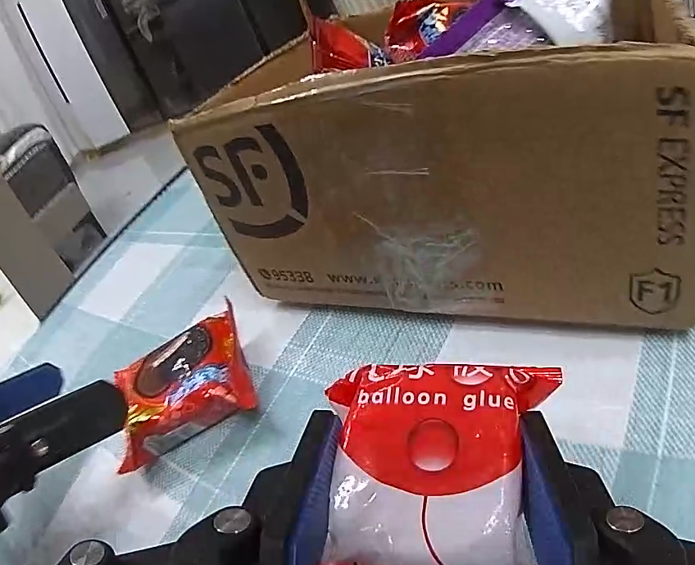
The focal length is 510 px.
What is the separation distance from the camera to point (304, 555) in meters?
0.077

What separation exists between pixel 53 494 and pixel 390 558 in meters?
0.257

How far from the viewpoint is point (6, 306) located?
0.792 meters

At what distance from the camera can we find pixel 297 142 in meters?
0.178

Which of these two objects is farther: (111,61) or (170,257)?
(111,61)

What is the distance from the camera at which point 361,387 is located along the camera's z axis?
122mm

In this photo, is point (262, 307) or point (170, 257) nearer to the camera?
point (262, 307)

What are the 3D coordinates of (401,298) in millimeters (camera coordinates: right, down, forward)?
(24, 7, 222)

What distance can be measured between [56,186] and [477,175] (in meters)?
2.101

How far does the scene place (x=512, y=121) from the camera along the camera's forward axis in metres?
0.137

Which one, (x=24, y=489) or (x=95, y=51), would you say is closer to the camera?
(x=24, y=489)

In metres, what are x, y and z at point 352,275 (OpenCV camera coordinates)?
(0.002, -0.003, 0.223)

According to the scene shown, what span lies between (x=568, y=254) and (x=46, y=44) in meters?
3.764

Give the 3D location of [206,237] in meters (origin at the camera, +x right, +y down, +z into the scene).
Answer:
(-0.112, -0.036, 0.388)

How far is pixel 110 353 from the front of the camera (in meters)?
0.333

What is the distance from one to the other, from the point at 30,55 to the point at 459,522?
402.8cm

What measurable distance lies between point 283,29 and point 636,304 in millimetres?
2236

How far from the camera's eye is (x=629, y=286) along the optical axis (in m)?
0.161

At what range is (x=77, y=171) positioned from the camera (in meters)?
3.222

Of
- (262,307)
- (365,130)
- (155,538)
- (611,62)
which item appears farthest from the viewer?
(262,307)

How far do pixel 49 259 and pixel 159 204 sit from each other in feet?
3.930

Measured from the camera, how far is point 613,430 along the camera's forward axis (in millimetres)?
155

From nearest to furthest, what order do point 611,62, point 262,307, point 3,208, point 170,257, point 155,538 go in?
point 611,62 → point 155,538 → point 262,307 → point 170,257 → point 3,208
